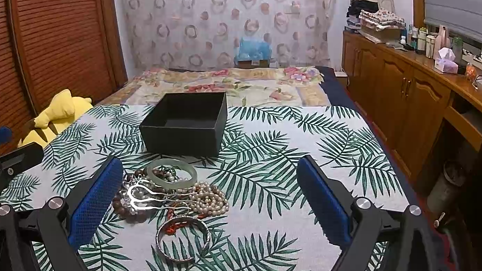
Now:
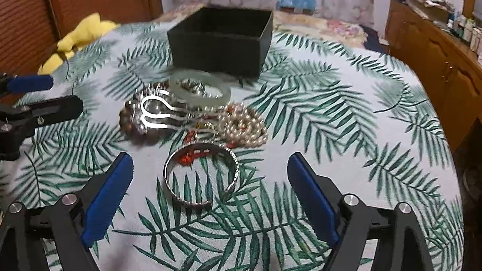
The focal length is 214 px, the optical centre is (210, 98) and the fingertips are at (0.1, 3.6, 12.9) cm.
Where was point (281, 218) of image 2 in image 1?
[246, 261]
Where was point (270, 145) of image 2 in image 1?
[232, 211]
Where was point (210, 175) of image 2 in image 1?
[189, 239]
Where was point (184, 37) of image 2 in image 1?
[153, 129]
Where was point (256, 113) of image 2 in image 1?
[218, 189]
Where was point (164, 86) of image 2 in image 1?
[143, 174]
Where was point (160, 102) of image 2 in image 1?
[143, 188]
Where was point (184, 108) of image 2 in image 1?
[162, 191]
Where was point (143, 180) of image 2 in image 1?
[141, 248]
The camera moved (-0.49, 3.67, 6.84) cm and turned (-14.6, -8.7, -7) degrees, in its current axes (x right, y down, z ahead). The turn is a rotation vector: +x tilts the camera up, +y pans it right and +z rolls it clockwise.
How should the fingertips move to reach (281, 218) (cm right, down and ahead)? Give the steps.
Match in image 1: (246, 261)
Lens distortion: too large to triangulate
Depth ≈ 13.5 cm
Right of the camera ≈ 5.3 cm
Down from the camera ≈ 8.9 cm
From the fingertips = (right, down, depth) − fingertips = (5.3, 8.9, 13.5) − (0.1, 3.6, 12.9) = (5.2, 5.3, 0.6) cm
Between the fingers? no
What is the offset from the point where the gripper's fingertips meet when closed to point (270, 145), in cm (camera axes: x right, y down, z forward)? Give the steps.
Match in image 1: (232, 211)
Lens distortion: too large to triangulate
Depth ≈ 19.0 cm
Right of the camera ≈ 5.6 cm
Down from the camera ≈ 4.3 cm
From the fingertips = (right, down, depth) − fingertips = (5.6, 4.3, 19.0) − (0.1, 3.6, 12.9) = (5.5, 0.7, 6.1) cm
Between the fingers? no
